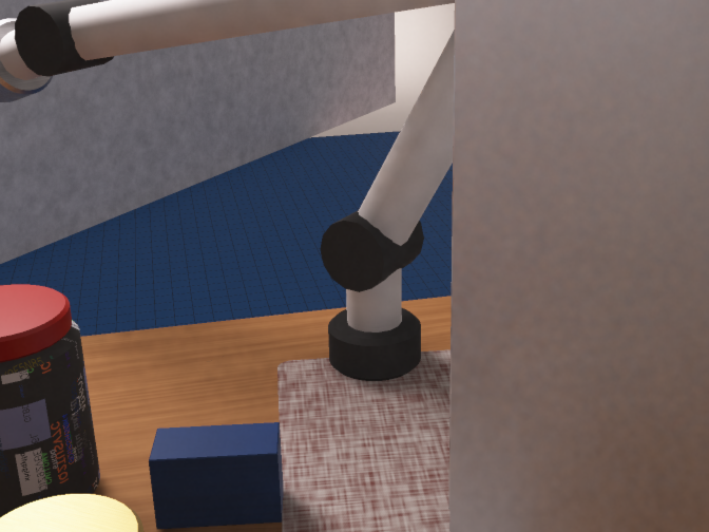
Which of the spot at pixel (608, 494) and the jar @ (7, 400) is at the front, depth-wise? the spot at pixel (608, 494)
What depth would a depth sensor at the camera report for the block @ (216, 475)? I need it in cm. ~56.7 cm
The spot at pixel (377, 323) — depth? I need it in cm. ~73.1 cm
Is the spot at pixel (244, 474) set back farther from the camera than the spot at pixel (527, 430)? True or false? true
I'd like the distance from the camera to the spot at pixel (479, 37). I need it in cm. ~44.7 cm
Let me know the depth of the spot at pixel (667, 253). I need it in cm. ~36.6 cm
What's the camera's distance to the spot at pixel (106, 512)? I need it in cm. ~41.7 cm
